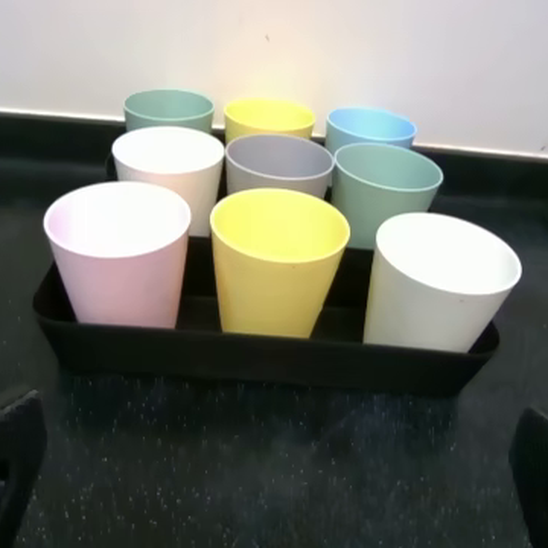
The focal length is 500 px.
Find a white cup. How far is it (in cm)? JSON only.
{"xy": [443, 265], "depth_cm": 29.6}
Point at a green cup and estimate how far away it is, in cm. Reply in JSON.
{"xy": [390, 192], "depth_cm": 31.9}
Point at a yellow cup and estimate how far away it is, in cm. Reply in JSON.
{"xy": [282, 230], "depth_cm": 30.7}
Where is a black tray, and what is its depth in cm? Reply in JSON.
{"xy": [191, 350], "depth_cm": 27.4}
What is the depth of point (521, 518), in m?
0.239
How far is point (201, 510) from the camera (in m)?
0.230
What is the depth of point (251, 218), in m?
0.301
